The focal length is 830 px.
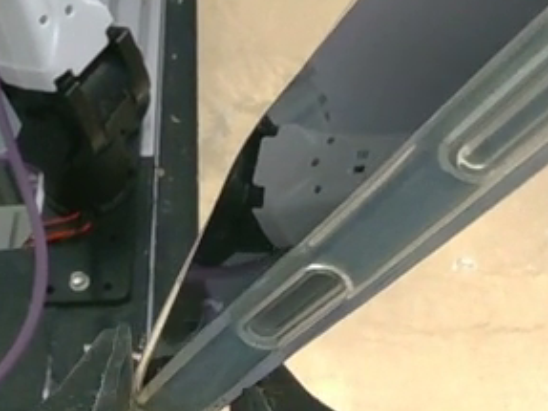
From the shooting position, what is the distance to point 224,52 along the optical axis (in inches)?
28.11

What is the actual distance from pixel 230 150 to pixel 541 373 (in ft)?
0.892

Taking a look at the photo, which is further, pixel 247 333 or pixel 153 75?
pixel 153 75

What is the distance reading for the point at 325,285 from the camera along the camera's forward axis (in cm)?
9.8

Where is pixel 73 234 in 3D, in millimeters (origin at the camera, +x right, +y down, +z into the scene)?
(-144, 20, 586)

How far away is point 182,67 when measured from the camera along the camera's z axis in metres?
0.705

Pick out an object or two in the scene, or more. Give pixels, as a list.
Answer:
- clear phone case (537, 88)

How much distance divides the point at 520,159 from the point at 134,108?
48.0 centimetres

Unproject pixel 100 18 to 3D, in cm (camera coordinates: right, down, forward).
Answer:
(-10.6, -11.3, 48.9)

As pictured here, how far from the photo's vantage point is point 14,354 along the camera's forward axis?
0.517 meters

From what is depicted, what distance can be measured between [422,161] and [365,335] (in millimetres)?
475

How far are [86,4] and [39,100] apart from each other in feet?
0.212

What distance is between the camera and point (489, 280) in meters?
0.570

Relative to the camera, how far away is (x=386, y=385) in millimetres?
528

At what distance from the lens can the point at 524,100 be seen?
2.95 inches

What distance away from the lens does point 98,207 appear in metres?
0.585
